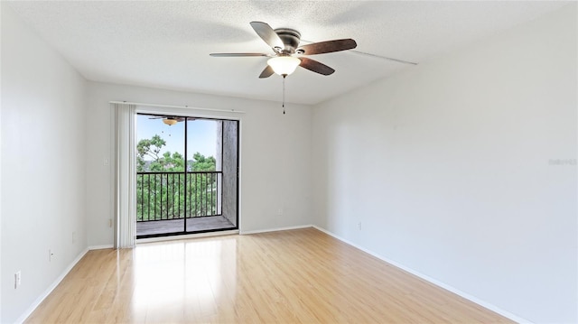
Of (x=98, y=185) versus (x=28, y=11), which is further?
(x=98, y=185)

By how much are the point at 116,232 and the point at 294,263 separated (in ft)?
8.84

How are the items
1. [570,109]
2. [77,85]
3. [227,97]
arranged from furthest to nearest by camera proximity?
[227,97]
[77,85]
[570,109]

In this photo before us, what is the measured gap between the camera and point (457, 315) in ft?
7.63

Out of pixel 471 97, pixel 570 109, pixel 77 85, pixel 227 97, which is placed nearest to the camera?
pixel 570 109

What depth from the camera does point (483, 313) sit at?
7.73 feet

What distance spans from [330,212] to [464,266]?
2.42 meters

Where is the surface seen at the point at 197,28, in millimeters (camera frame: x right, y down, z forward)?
(-789, -1151, 2332)

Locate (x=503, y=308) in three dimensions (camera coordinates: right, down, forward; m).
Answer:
(1.85, 1.26, 2.34)

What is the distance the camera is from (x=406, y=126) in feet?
10.9

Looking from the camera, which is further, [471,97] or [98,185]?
[98,185]

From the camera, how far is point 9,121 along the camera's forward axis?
2.03 m

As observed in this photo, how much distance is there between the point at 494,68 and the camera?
2.43 meters

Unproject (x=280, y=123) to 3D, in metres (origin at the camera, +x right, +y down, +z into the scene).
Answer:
(-0.16, -0.74, 5.19)

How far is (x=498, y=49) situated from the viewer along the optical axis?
240 centimetres

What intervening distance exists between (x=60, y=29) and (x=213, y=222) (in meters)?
4.03

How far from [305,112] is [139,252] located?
12.1 feet

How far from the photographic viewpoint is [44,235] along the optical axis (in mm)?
2588

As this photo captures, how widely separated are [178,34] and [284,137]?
3.01m

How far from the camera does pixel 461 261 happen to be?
8.80ft

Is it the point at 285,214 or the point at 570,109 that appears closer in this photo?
the point at 570,109

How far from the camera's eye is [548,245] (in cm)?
208

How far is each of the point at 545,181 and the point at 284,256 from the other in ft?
9.36
